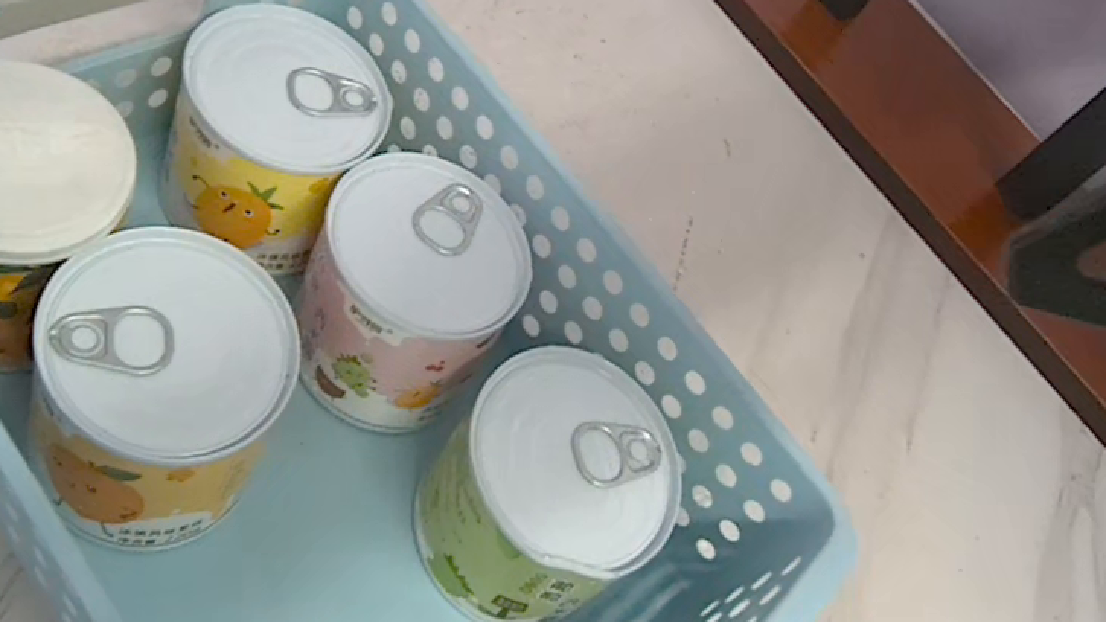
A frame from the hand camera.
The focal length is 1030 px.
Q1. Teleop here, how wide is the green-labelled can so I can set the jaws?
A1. roughly 7.3cm

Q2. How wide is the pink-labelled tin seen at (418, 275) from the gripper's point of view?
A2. roughly 6.8cm

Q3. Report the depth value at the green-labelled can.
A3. roughly 32.9cm

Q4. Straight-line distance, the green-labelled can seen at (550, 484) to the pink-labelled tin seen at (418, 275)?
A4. roughly 8.0cm

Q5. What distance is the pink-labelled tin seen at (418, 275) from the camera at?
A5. roughly 35.0cm

